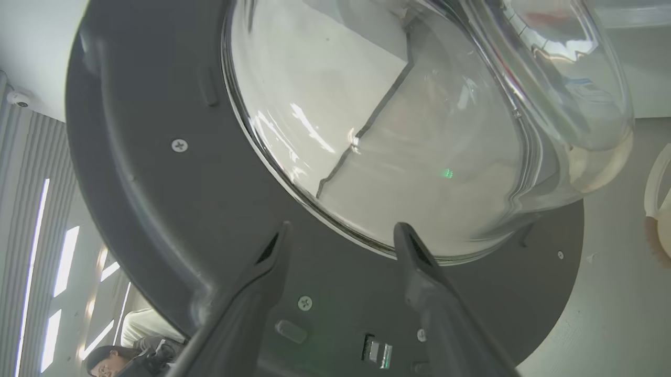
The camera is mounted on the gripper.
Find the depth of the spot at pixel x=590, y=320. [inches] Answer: 17.1 inches
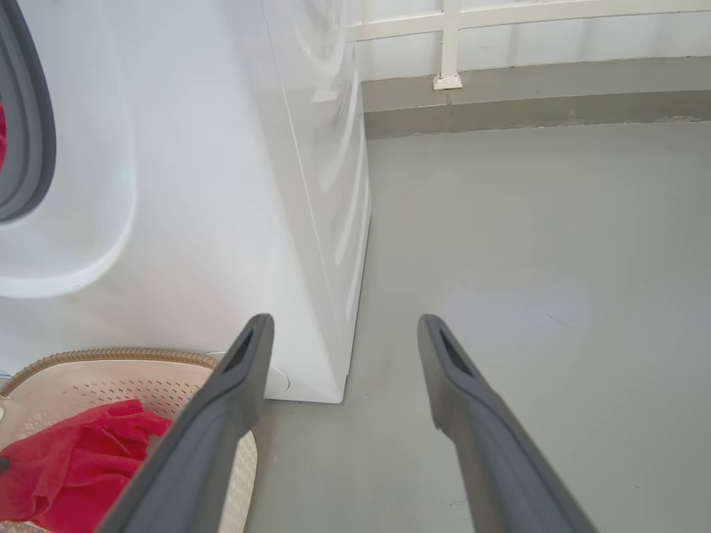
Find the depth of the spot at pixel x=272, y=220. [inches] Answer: 10.0 inches
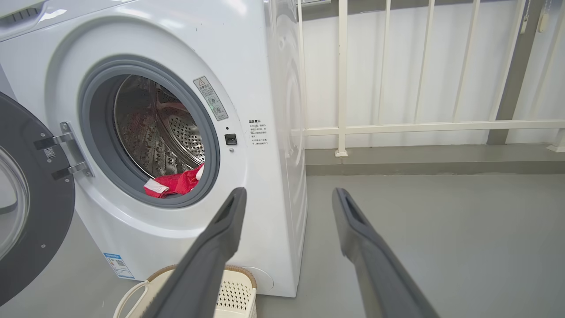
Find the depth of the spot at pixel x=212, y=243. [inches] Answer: 2.9 inches
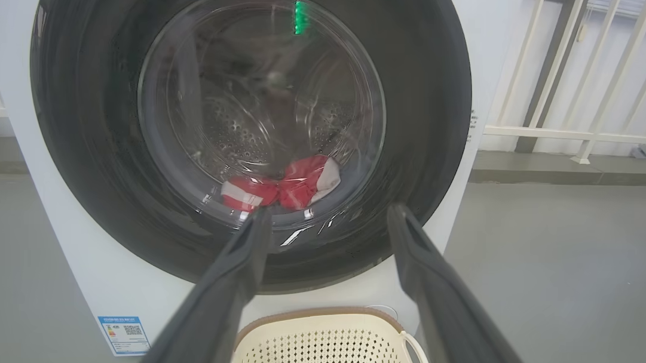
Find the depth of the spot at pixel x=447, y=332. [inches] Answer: 2.3 inches
